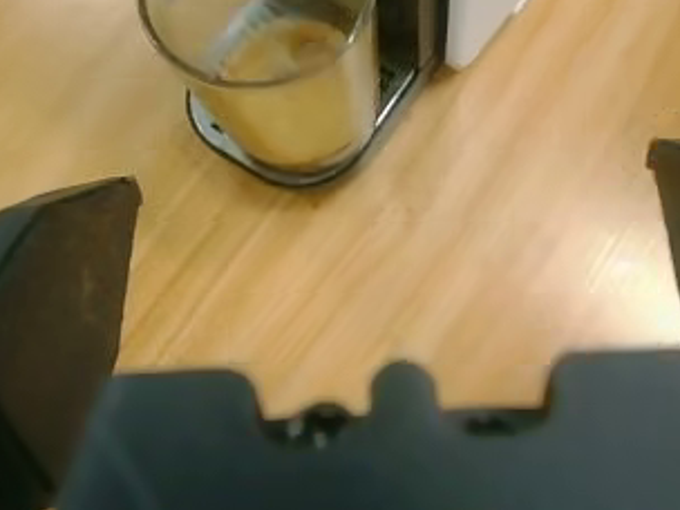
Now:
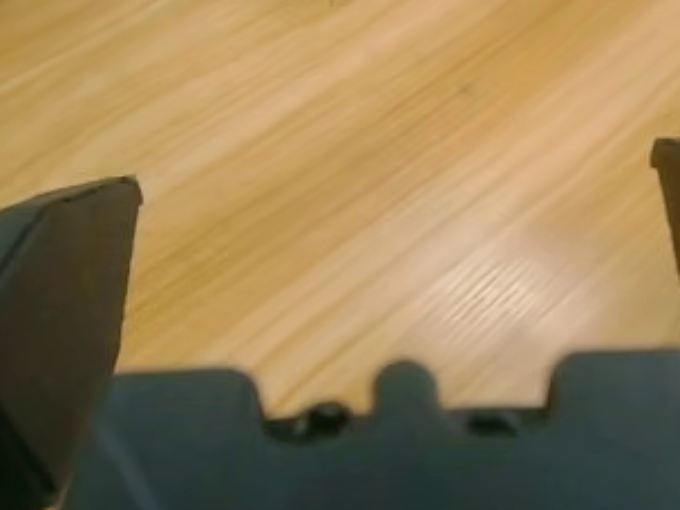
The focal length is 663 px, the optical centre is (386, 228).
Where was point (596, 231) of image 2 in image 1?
out of view
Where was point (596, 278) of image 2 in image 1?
out of view
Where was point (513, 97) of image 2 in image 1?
out of view
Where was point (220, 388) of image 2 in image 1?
on the gripper
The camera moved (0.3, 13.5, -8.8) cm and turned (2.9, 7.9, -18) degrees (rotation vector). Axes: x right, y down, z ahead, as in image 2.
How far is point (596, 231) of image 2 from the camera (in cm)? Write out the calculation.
Same point in image 1: out of view, so can't triangulate
Estimated depth ≈ 37.2 cm
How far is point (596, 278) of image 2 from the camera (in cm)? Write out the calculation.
Same point in image 1: out of view, so can't triangulate
Estimated depth ≈ 36.2 cm
